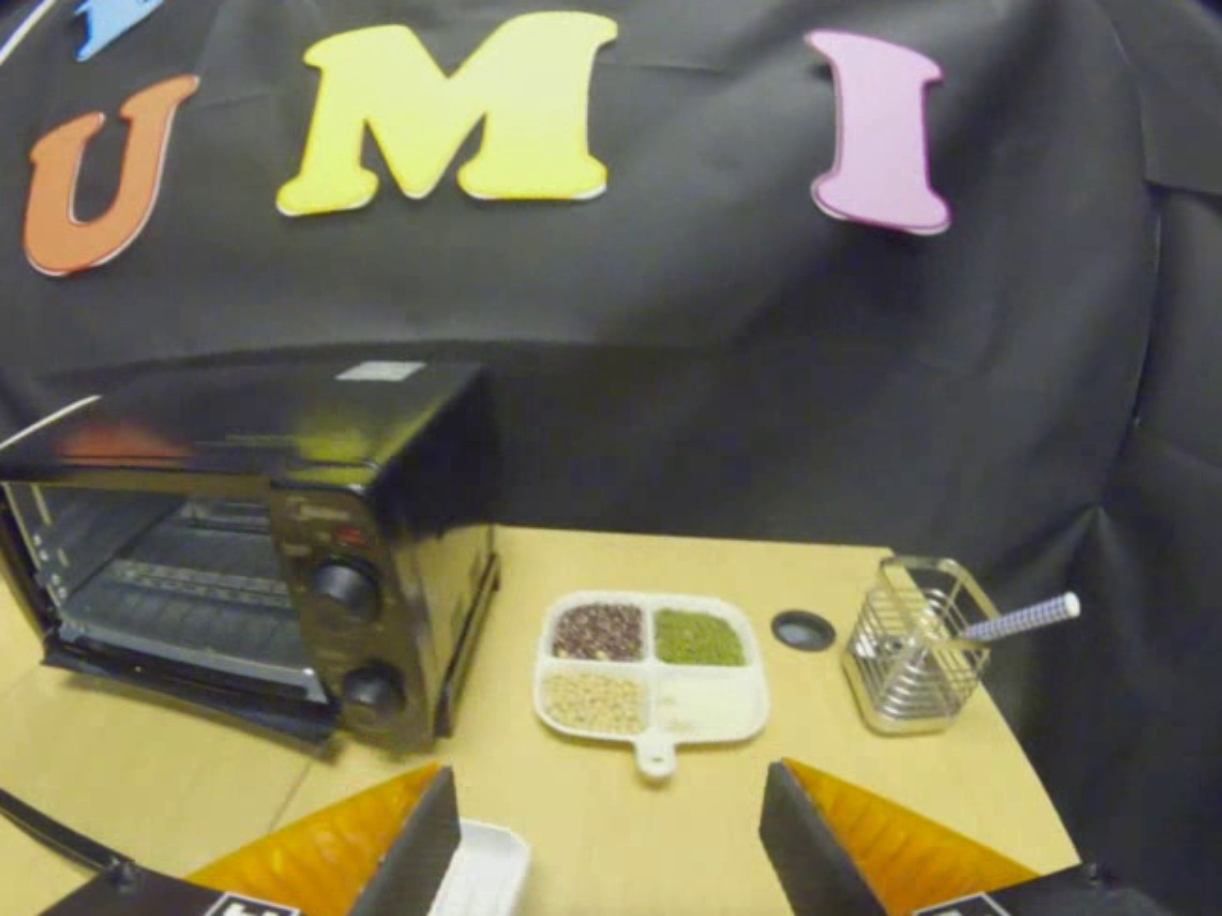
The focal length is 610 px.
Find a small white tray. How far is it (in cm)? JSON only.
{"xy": [481, 886], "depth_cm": 24.4}
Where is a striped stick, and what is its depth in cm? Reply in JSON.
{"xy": [1023, 618], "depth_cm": 32.0}
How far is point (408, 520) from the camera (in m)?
0.29
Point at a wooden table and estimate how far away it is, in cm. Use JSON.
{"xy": [678, 909], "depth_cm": 24.7}
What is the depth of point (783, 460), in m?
0.67
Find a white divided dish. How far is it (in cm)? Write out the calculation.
Location: (650, 667)
Edges: (534, 685), (768, 685)
Size in pixels = 768 - 534 = 234 px
Real size ≈ 16.1 cm
Depth = focal length · real size / size in pixels = 610 · 16.1 / 234 = 42.0 cm
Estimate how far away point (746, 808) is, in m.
0.31
